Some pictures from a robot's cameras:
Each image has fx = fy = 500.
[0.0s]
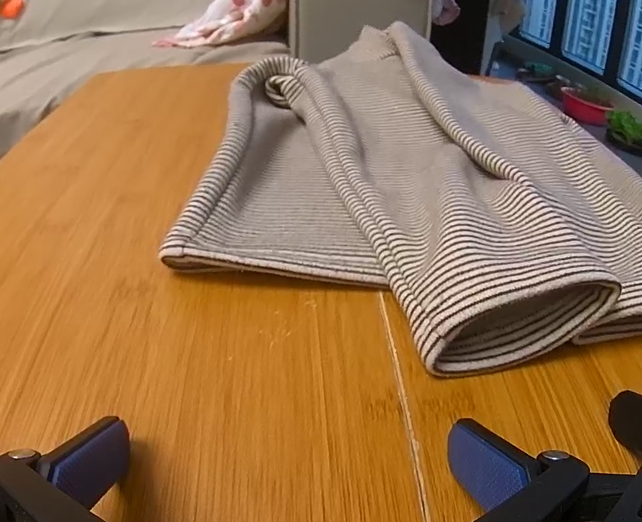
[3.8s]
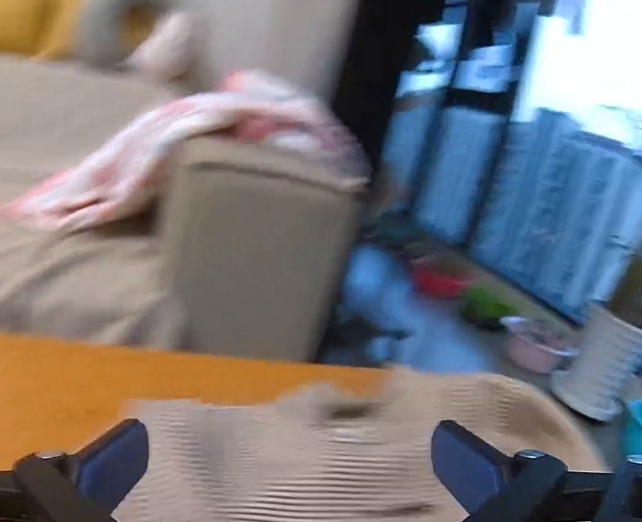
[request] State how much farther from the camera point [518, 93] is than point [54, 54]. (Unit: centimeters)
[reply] 159.9 cm
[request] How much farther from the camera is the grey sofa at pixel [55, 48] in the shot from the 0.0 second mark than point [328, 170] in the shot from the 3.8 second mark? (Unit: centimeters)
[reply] 39.5 cm
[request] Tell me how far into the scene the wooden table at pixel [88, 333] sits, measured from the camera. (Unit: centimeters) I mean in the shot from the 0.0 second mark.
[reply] 18.6 cm
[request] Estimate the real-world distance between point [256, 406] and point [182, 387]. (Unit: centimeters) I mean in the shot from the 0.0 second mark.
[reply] 2.8 cm
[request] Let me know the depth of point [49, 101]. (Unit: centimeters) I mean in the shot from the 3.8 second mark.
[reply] 100.1 cm
